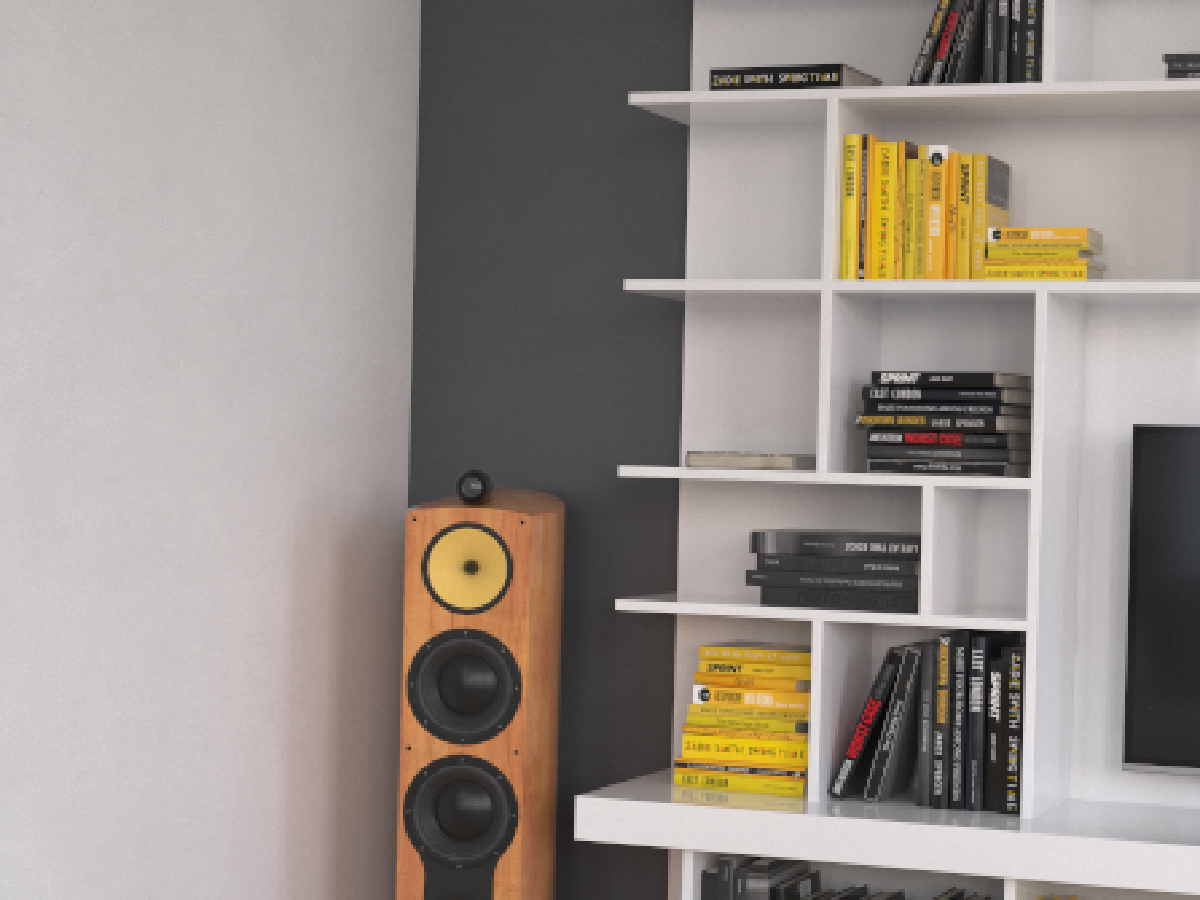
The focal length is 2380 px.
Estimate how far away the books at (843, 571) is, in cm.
450.1
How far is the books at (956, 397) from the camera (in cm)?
443.4
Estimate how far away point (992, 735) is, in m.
4.380
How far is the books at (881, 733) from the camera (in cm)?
447.4
